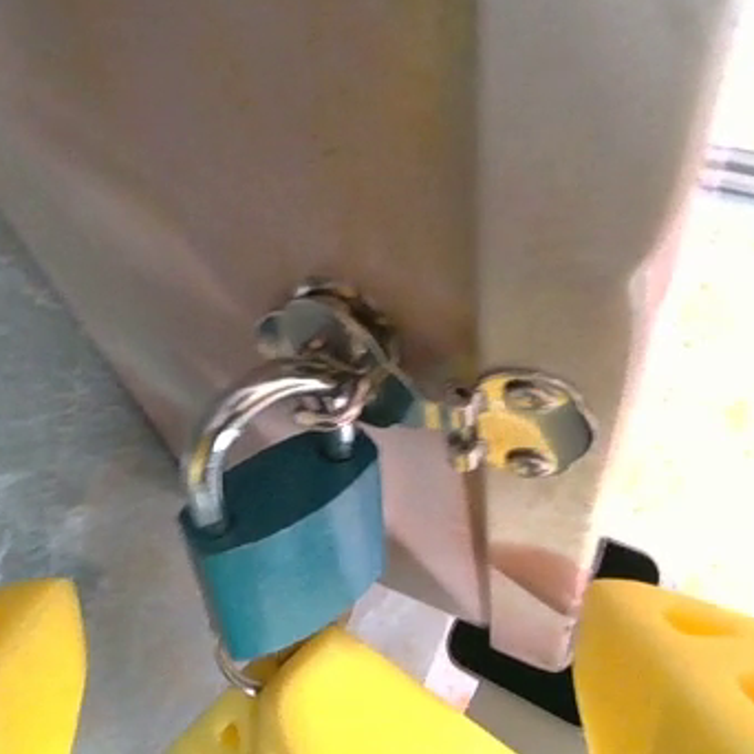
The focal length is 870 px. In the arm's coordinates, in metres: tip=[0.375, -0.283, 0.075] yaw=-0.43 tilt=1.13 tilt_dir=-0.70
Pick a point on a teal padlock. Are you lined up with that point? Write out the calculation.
Teal padlock: at (281, 543)
Spot straight below the gripper: (201, 566)
Error right in the image ≈ 0.007 m
Error up in the image ≈ -0.001 m
Image right, in the arm's axes = (cos(yaw), sin(yaw)) = (cos(-0.43), sin(-0.43)) = (0.909, -0.417)
Image up, in the arm's axes = (-sin(yaw), cos(yaw)) = (0.417, 0.909)
Move = error right * image right + error up * image up = 0.007 * (0.909, -0.417) + (-0.001) * (0.417, 0.909) = (0.006, -0.004) m
New position = tip + move = (0.375, -0.283) + (0.006, -0.004) = (0.381, -0.287) m
Length of the move = sqrt(0.006^2 + (-0.004)^2) = 0.007 m
Lined up (within 0.02 m)? 0.007 < 0.02, so yes
